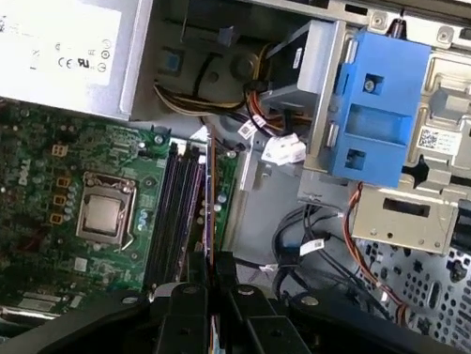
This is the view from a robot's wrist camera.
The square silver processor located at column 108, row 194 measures 0.049 m across.
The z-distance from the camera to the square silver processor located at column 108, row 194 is 0.362 m.
